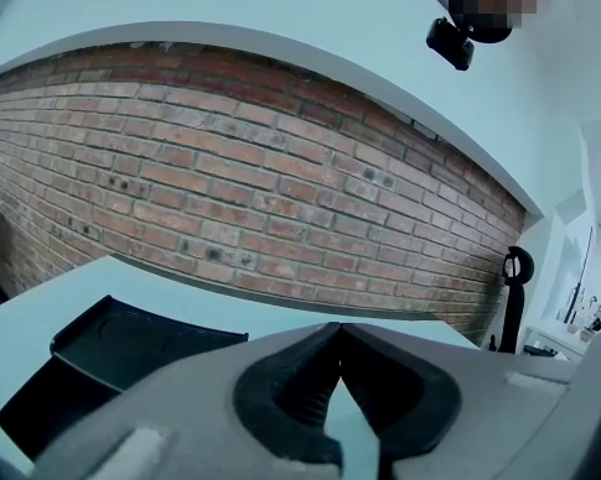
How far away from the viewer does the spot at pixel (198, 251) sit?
0.511 m.

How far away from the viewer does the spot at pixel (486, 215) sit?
0.586 m.

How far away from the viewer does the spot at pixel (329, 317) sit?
0.494 m.

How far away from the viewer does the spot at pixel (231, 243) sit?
0.515 m.

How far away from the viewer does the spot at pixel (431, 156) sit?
0.514 m.

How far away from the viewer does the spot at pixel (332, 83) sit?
0.447 m.

